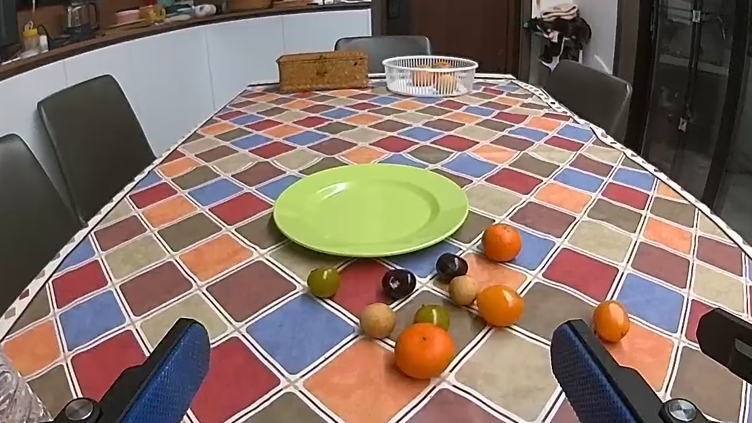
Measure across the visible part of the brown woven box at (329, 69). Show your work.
True size ≈ 24.6 cm
Edge pixels: (279, 74), (366, 67)
Size in the image = √((366 − 279)² + (74 − 67)²) = 87 px
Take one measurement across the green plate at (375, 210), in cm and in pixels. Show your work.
True size ≈ 21.8 cm
Edge pixels: (273, 212), (468, 208)
Size in the image = √((468 − 273)² + (212 − 208)²) = 195 px
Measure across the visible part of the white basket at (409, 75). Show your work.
True size ≈ 23.1 cm
Edge pixels: (385, 75), (474, 75)
Size in the image = 474 − 385 = 89 px
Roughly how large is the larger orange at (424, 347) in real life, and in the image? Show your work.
True size ≈ 3.9 cm
Edge pixels: (408, 375), (438, 326)
Size in the image = √((438 − 408)² + (375 − 326)²) = 57 px
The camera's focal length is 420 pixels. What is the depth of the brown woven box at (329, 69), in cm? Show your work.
Depth = focal length × true size ÷ size in the image = 420 × 24.6 ÷ 87 = 118.8 cm
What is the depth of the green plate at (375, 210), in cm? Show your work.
Depth = focal length × true size ÷ size in the image = 420 × 21.8 ÷ 195 = 47.0 cm
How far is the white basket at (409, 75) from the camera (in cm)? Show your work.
Depth = focal length × true size ÷ size in the image = 420 × 23.1 ÷ 89 = 109.0 cm
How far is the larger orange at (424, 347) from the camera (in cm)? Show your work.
Depth = focal length × true size ÷ size in the image = 420 × 3.9 ÷ 57 = 28.7 cm
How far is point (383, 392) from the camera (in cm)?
26.6
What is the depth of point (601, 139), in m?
0.74
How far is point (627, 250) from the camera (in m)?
0.40
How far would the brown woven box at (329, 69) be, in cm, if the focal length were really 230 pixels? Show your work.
Depth = focal length × true size ÷ size in the image = 230 × 24.6 ÷ 87 = 65.0 cm
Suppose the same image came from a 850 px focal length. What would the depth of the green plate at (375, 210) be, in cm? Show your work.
Depth = focal length × true size ÷ size in the image = 850 × 21.8 ÷ 195 = 95.0 cm
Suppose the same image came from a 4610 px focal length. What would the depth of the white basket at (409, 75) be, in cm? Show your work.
Depth = focal length × true size ÷ size in the image = 4610 × 23.1 ÷ 89 = 1196.5 cm
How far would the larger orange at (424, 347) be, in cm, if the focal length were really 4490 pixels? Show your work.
Depth = focal length × true size ÷ size in the image = 4490 × 3.9 ÷ 57 = 307.2 cm
